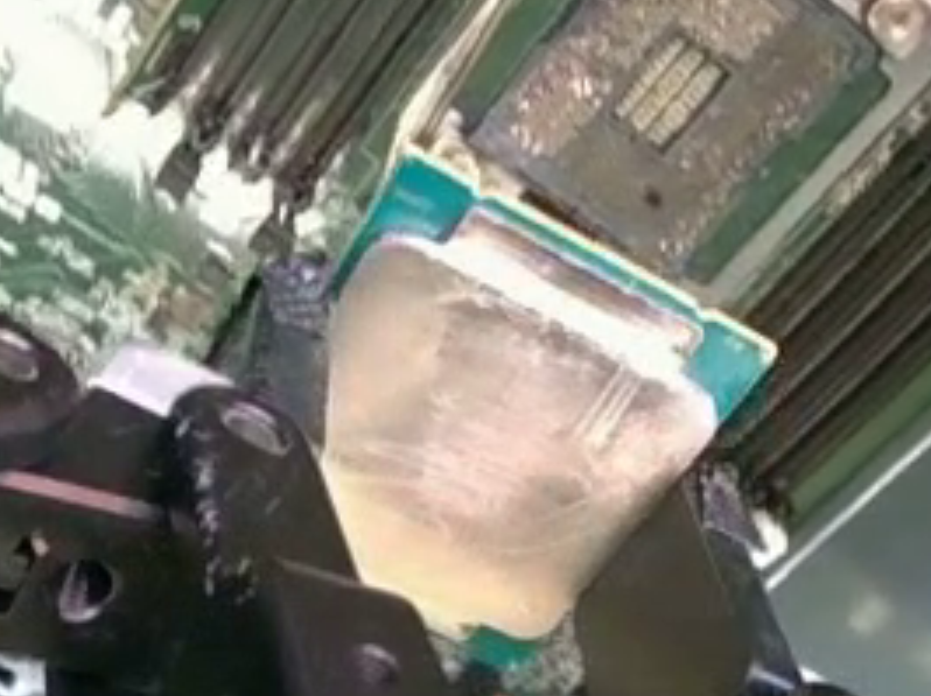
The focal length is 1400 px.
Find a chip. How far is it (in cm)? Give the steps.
Pixel: (694, 57)
Edges: (575, 10), (762, 163)
Apparent size = √((762 − 575)² + (163 − 10)²) = 242 px
True size ≈ 4.6 cm
Depth = focal length × true size / apparent size = 1400 × 4.6 / 242 = 26.6 cm
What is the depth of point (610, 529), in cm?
15.4
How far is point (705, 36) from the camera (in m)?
0.249
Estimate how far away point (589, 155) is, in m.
0.262
